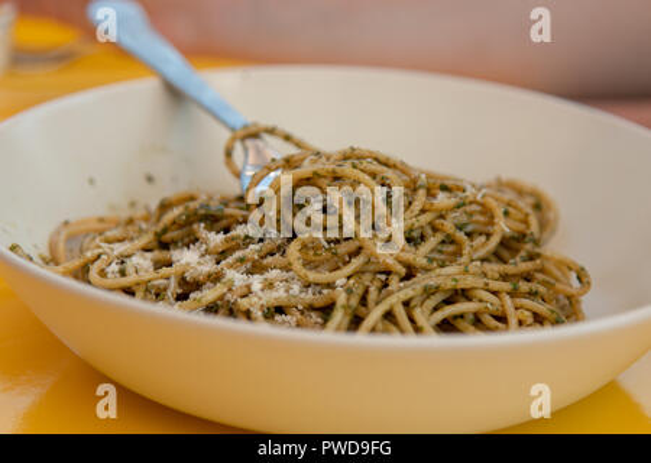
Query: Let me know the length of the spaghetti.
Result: 6.7 inches
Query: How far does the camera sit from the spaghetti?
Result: 13.3 inches
